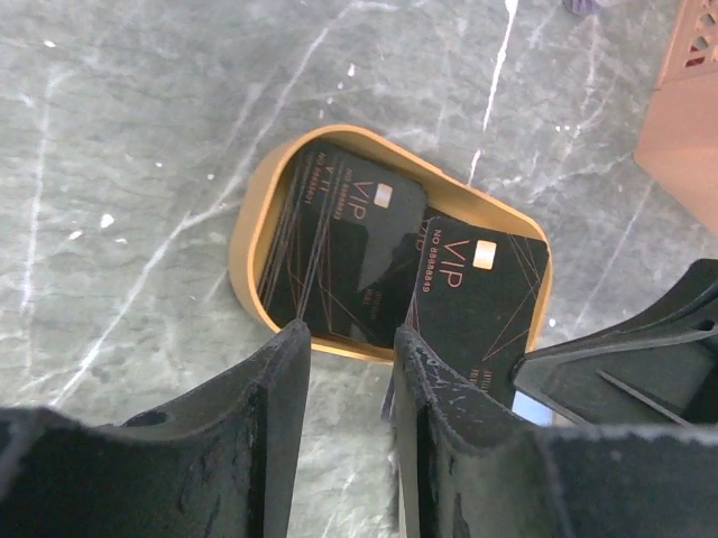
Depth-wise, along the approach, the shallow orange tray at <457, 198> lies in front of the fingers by 0.123 metres.
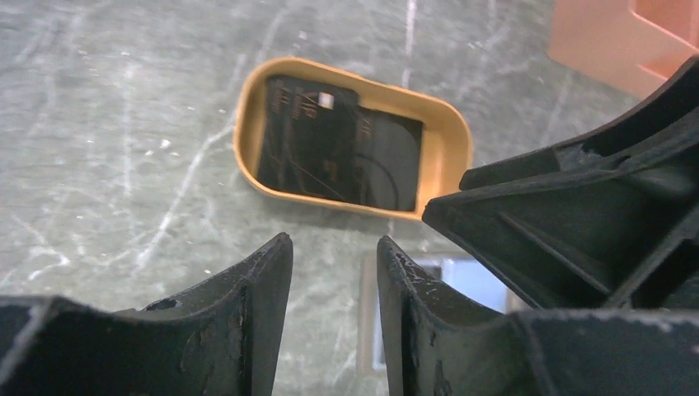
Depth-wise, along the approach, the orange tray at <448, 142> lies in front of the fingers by 0.166 metres.
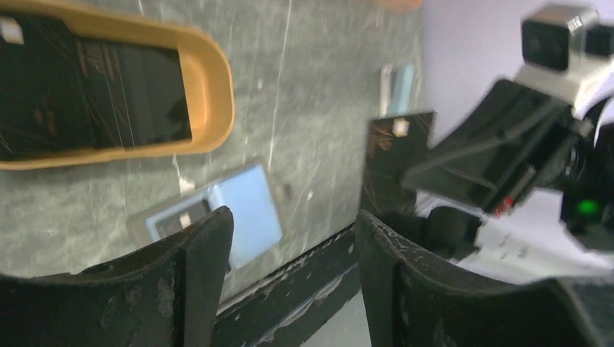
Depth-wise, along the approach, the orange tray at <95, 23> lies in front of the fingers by 0.140 metres.
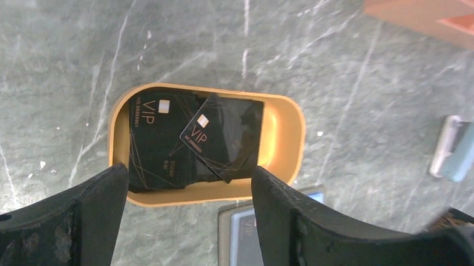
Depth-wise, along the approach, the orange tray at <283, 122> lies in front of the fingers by 0.122 metres.
